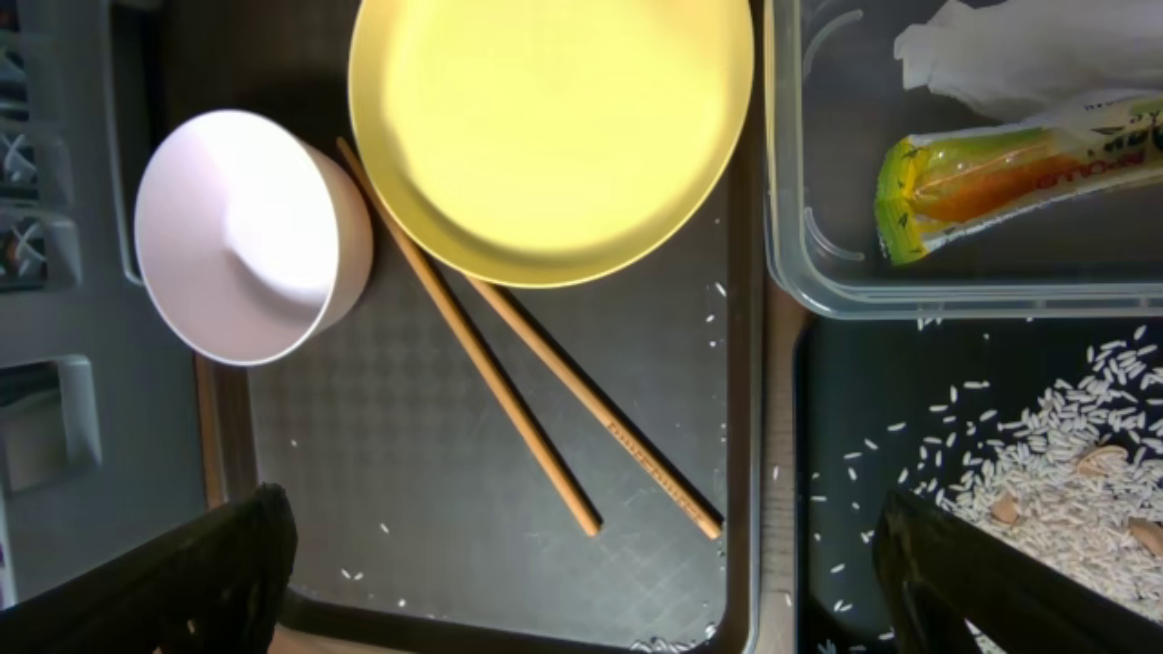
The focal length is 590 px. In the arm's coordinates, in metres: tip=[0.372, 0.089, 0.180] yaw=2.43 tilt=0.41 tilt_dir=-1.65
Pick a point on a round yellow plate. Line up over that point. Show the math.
Round yellow plate: at (547, 109)
Going straight down, the gripper lands at: (679, 361)
Error right in the image ~ -0.062 m
Error up in the image ~ 0.117 m
Image right, in the arm's axes = (cos(yaw), sin(yaw)) = (cos(2.43), sin(2.43)) = (-0.757, 0.653)
Image up, in the arm's axes = (-sin(yaw), cos(yaw)) = (-0.653, -0.757)
Move = error right * image right + error up * image up = -0.062 * (-0.757, 0.653) + 0.117 * (-0.653, -0.757) = (-0.029, -0.129) m
Target = tip + move = (0.372, 0.089) + (-0.029, -0.129) = (0.343, -0.040) m
Length of the move = sqrt((-0.029)**2 + (-0.129)**2) = 0.132 m
Lined up to begin with (within 0.02 m)? 0.132 >= 0.02, so no
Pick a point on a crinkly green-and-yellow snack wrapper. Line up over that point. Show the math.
Crinkly green-and-yellow snack wrapper: at (967, 178)
Going straight down, the gripper lands at: (679, 361)
Error right in the image ~ 0.108 m
Error up in the image ~ 0.077 m
Image right, in the arm's axes = (cos(yaw), sin(yaw)) = (cos(2.43), sin(2.43)) = (-0.757, 0.653)
Image up, in the arm's axes = (-sin(yaw), cos(yaw)) = (-0.653, -0.757)
Move = error right * image right + error up * image up = 0.108 * (-0.757, 0.653) + 0.077 * (-0.653, -0.757) = (-0.132, 0.012) m
Target = tip + move = (0.372, 0.089) + (-0.132, 0.012) = (0.240, 0.101) m
Length of the move = sqrt((-0.132)**2 + 0.012**2) = 0.133 m
Lined up to begin with (within 0.02 m)? 0.133 >= 0.02, so no
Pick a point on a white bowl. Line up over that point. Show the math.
White bowl: at (251, 229)
Going straight down, the gripper lands at: (679, 361)
Error right in the image ~ -0.235 m
Error up in the image ~ 0.064 m
Image right, in the arm's axes = (cos(yaw), sin(yaw)) = (cos(2.43), sin(2.43)) = (-0.757, 0.653)
Image up, in the arm's axes = (-sin(yaw), cos(yaw)) = (-0.653, -0.757)
Move = error right * image right + error up * image up = -0.235 * (-0.757, 0.653) + 0.064 * (-0.653, -0.757) = (0.136, -0.202) m
Target = tip + move = (0.372, 0.089) + (0.136, -0.202) = (0.508, -0.113) m
Length of the move = sqrt(0.136**2 + (-0.202)**2) = 0.244 m
Lined up to begin with (within 0.02 m)? 0.244 >= 0.02, so no
